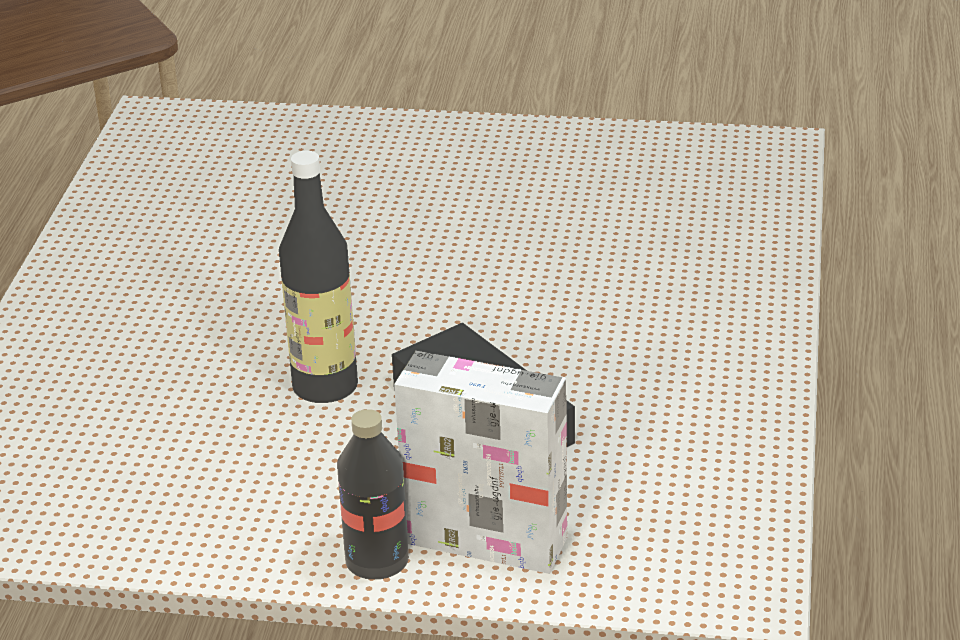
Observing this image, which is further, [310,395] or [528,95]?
[528,95]

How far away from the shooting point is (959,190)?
398.1 cm

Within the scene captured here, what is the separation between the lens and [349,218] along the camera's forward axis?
2723mm

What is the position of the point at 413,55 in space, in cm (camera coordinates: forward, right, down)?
(449.8, -14.2, -56.6)

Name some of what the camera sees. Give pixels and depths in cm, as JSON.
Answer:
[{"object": "bottle", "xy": [317, 293], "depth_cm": 231.1}]

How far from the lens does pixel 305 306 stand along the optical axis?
2.32 meters

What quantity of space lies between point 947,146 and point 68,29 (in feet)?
5.59

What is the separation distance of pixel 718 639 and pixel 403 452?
364 mm

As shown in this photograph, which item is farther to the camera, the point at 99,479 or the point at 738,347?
the point at 738,347

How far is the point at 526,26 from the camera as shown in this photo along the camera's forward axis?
4594 mm

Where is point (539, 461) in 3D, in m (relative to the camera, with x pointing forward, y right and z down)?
(2.066, 0.058, 0.139)

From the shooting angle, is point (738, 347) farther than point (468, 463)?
Yes

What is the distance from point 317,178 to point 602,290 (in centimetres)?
46.1

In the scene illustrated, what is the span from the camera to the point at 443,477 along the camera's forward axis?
6.958 feet

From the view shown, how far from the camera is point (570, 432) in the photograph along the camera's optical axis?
2.31 metres

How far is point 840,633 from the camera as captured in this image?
3002 millimetres

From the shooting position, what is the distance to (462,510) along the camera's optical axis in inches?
84.15

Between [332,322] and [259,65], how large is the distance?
223.2 cm
